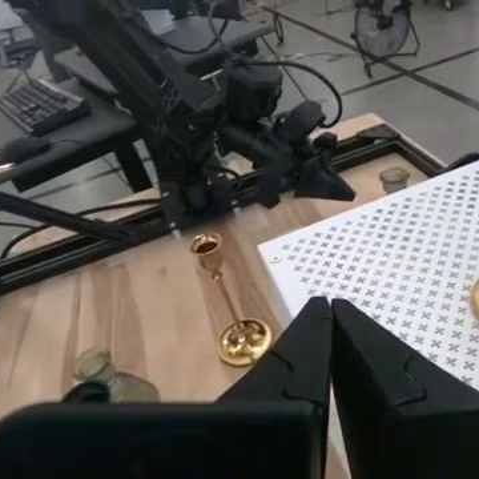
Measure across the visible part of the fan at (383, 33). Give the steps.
Physical size ≈ 48.0 cm
Endpoints: (355, 41), (413, 26)
Size in the image = √((413 - 355)² + (41 - 26)²) = 60 px
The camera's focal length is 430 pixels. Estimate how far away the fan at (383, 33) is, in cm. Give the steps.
Distance from the camera = focal length × physical size / size in the image = 430 × 48.0 / 60 = 344.0 cm
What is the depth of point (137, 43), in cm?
56.7
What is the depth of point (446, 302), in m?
0.317
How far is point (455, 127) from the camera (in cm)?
257.1
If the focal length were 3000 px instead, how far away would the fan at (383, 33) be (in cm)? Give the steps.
Distance from the camera = focal length × physical size / size in the image = 3000 × 48.0 / 60 = 2400.0 cm
